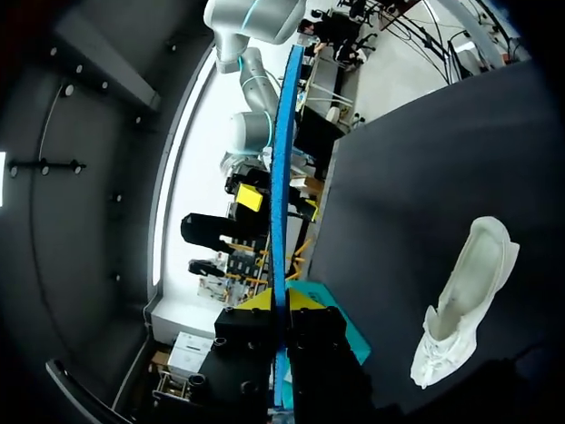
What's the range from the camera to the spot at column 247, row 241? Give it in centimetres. 281.7 cm
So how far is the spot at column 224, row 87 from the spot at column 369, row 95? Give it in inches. 96.7 in
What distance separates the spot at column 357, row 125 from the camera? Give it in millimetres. 2245 mm
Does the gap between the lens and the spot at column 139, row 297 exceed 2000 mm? yes
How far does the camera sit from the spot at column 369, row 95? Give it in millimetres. 2074 mm
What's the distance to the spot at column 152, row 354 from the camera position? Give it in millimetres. 2308 mm
